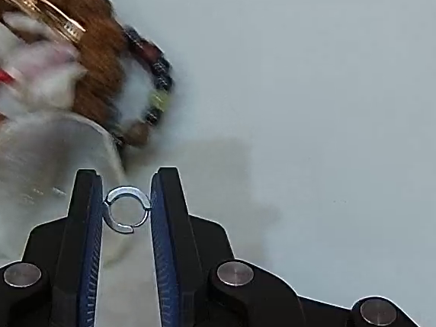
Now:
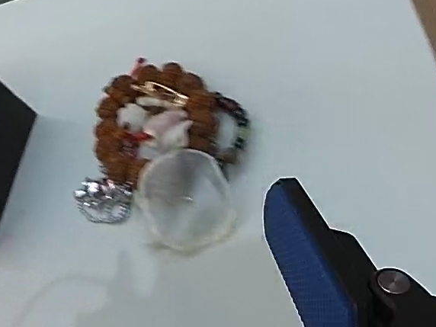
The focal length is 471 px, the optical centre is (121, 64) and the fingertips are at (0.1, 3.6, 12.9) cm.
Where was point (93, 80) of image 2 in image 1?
out of view
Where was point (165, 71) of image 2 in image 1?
out of view
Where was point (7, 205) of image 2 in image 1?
out of view
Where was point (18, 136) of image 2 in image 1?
out of view
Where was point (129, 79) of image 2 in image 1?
out of view
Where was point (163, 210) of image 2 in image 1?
[16, 204]
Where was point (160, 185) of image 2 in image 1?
[16, 166]
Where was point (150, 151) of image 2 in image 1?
[11, 103]
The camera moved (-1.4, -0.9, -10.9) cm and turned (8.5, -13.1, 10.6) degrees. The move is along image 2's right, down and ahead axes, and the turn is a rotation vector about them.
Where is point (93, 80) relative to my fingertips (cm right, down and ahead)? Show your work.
Same point in image 1: out of view, so can't triangulate
Estimated depth ≈ 36.5 cm
Right of the camera = (x − centre x) × depth / focal length = (93 − 121) × 36.5 / 471 = -2.2 cm
Down from the camera = (y − centre y) × depth / focal length = (80 − 64) × 36.5 / 471 = 1.2 cm
From the fingertips = (right, down, depth) − fingertips = (-2.2, 1.2, 36.5) − (0.1, 3.6, 12.9) = (-2.3, -2.4, 23.6) cm
Is that point where the fingertips would close? no
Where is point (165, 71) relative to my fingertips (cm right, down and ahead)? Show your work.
Same point in image 1: out of view, so can't triangulate
Estimated depth ≈ 31.6 cm
Right of the camera = (x − centre x) × depth / focal length = (165 − 121) × 31.6 / 471 = 3.0 cm
Down from the camera = (y − centre y) × depth / focal length = (71 − 64) × 31.6 / 471 = 0.5 cm
From the fingertips = (right, down, depth) − fingertips = (3.0, 0.5, 31.6) − (0.1, 3.6, 12.9) = (2.9, -3.1, 18.7) cm
Is that point where the fingertips would close? no
